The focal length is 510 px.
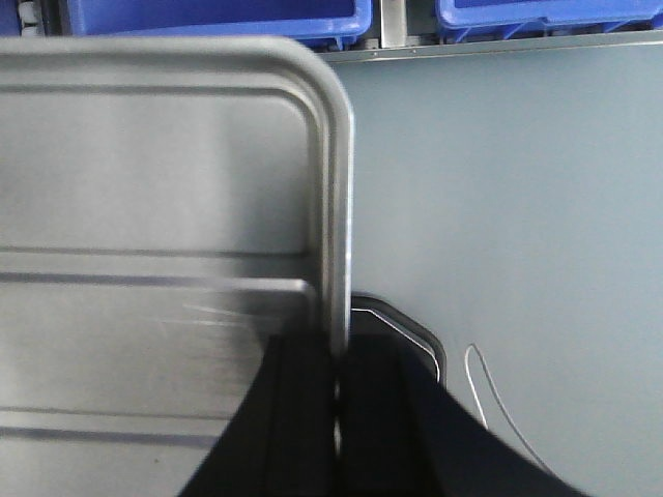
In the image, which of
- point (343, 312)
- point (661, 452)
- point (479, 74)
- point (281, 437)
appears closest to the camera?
point (281, 437)

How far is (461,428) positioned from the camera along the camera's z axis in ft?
0.28

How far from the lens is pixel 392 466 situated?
8.5 centimetres

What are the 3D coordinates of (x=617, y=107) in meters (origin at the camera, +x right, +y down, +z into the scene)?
(0.545, -0.237, 0.983)

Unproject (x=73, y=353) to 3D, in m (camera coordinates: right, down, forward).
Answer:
(-0.068, 0.032, 0.136)

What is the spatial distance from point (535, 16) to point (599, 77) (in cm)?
54.4

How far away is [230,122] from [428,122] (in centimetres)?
89.7

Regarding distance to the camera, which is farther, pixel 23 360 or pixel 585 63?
pixel 585 63

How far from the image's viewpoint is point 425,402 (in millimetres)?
93

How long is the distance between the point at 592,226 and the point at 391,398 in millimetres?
966

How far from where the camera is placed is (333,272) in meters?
0.13

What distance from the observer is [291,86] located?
0.412 ft

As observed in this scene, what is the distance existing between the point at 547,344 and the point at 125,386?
1.00 metres

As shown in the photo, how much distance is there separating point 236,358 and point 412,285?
0.92 m

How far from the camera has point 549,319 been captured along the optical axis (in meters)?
0.99

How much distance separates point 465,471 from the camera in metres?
0.07

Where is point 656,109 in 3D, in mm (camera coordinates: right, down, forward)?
(549, -207, 874)

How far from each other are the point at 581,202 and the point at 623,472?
544 millimetres

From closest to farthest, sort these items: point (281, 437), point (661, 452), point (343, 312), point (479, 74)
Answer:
point (281, 437) → point (343, 312) → point (661, 452) → point (479, 74)

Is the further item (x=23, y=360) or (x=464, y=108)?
(x=464, y=108)

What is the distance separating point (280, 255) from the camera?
13.5 cm

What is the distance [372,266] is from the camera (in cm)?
103.8
